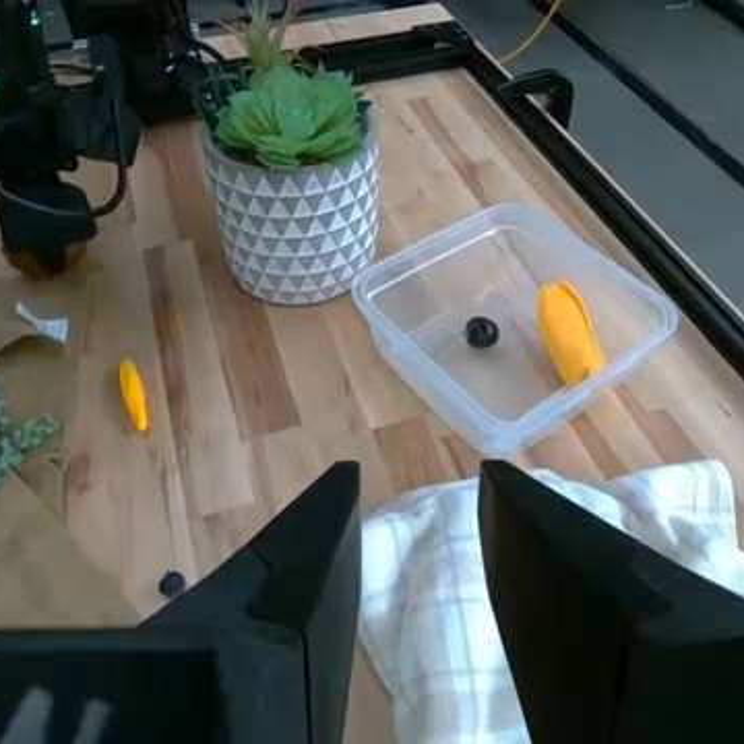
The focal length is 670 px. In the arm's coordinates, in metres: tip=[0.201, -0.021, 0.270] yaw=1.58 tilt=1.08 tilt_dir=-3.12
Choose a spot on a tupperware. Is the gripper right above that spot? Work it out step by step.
Tupperware: pixel (515, 323)
Spot straight below the gripper: below the picture
Offset right in the picture ≈ 0.101 m
Offset up in the picture ≈ 0.319 m
Picture right, in the arm's axes = (cos(yaw), sin(yaw)) = (cos(1.58), sin(1.58)) = (-0.009, 1.000)
Picture up, in the arm's axes = (-sin(yaw), cos(yaw)) = (-1.000, -0.009)
Move = offset right × picture right + offset up × picture up = 0.101 × (-0.009, 1.000) + 0.319 × (-1.000, -0.009) = (-0.320, 0.098) m
Goal = tip + move = (0.201, -0.021) + (-0.320, 0.098) = (-0.119, 0.077) m
Distance to move = √((-0.320)² + 0.098²) = 0.335 m
Lined up (within 0.02 m)? 0.335 ≥ 0.02, so no
